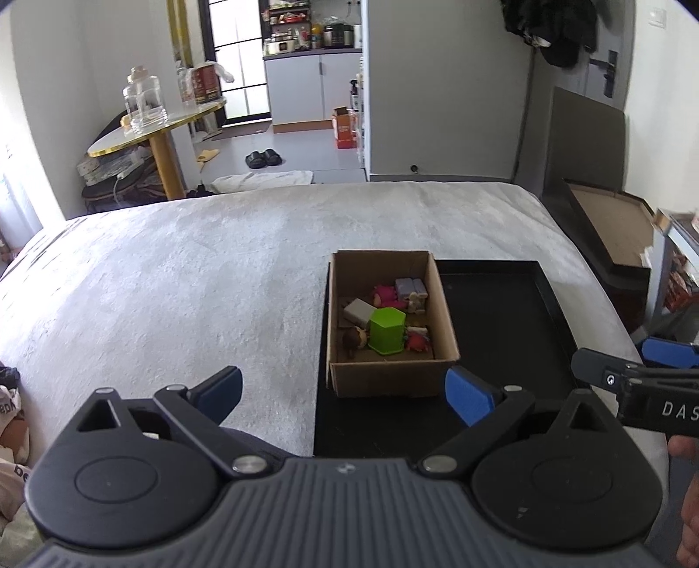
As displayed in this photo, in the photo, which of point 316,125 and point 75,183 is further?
point 316,125

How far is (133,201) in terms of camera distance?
1289 mm

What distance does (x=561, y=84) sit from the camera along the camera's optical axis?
3.369ft

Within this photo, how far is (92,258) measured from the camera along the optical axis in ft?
2.302

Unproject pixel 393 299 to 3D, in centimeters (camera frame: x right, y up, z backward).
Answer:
(7.5, -1.1, -48.8)

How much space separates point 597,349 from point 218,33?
3515 millimetres

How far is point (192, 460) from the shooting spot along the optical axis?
58 millimetres

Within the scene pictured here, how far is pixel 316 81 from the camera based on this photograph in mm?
2281

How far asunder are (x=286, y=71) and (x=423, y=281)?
2542 millimetres

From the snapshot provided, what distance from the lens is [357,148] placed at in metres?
2.022

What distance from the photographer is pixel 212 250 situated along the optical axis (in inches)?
26.71

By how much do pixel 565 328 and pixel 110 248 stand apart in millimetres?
1061

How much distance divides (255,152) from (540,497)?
2.342m

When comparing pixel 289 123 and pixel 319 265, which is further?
pixel 289 123

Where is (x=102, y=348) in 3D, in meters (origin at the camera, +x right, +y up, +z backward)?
(-0.455, -0.107, -0.485)

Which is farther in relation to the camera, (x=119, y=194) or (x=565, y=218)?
(x=119, y=194)

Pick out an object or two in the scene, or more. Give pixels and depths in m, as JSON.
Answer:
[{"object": "brown cardboard box", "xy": [389, 372], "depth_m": 0.351}, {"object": "black rectangular tray", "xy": [516, 315], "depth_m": 0.499}]

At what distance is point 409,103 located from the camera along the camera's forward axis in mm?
1458
